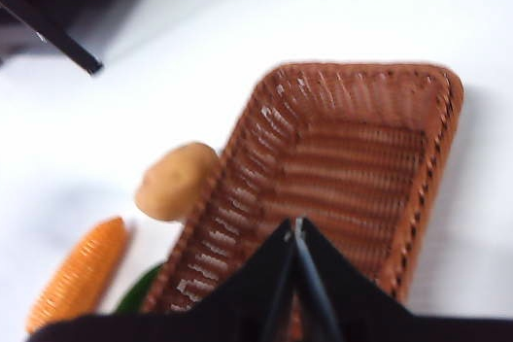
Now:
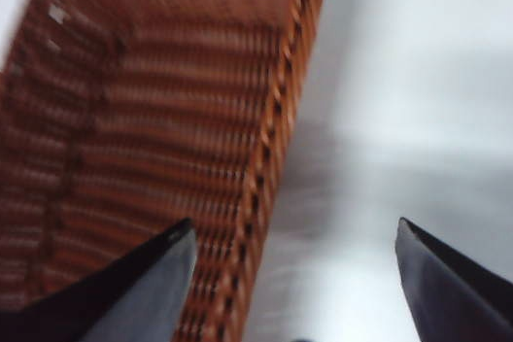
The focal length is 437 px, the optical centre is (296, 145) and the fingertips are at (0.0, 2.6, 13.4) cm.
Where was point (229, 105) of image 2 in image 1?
[379, 180]
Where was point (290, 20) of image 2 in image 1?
[437, 121]
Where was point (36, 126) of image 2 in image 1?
[242, 181]
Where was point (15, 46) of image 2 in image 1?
[240, 128]
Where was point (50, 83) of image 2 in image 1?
[254, 154]
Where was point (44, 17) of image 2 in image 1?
[258, 111]
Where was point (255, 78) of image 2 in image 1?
[399, 163]
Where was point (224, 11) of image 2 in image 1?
[378, 117]
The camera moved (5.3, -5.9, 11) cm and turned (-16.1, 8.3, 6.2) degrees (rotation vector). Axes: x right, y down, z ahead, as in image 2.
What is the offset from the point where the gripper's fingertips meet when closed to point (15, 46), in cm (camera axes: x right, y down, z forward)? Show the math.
Match in image 1: (240, 128)
Lens distortion: small
Corrected for the turn = (240, 128) rotated by (16.1, -8.3, -6.2) degrees = (160, 8)
Disparity in x = 160 − 15 = 145 px
Pixels from centre = 160 − 296 = -136 px
Depth = (focal length × move right − pixels from centre × move ahead) / disparity = (437 × 5.3 − (-136) × 11) / 145 = (2316.1 − (-1496)) / 145 = 3812.1 / 145 = 26.3 cm
Right of the camera = (x − centre x) × depth / focal length = (15 − 296) × 26.3 / 437 = -16.9 cm
Down from the camera = (y − centre y) × depth / focal length = (46 − 145) × 26.3 / 437 = -6.0 cm
From the fingertips = (right, down, depth) − fingertips = (-16.9, -6.0, 26.3) − (0.0, 2.6, 13.4) = (-16.9, -8.6, 12.9) cm
Is that point where the fingertips would close? no
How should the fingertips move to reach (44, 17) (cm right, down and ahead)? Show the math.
Match in image 1: (258, 111)
Lens distortion: small
Corrected for the turn = (258, 111) rotated by (16.1, -8.3, -6.2) degrees = (177, -13)
Disparity in x = 177 − 44 = 133 px
Pixels from centre = 177 − 296 = -119 px
Depth = (focal length × move right − pixels from centre × move ahead) / disparity = (437 × 5.3 − (-119) × 11) / 133 = (2316.1 − (-1309)) / 133 = 3625.1 / 133 = 27.3 cm
Right of the camera = (x − centre x) × depth / focal length = (44 − 296) × 27.3 / 437 = -15.7 cm
Down from the camera = (y − centre y) × depth / focal length = (17 − 145) × 27.3 / 437 = -8.0 cm
From the fingertips = (right, down, depth) − fingertips = (-15.7, -8.0, 27.3) − (0.0, 2.6, 13.4) = (-15.7, -10.6, 13.9) cm
Is that point where the fingertips would close? no
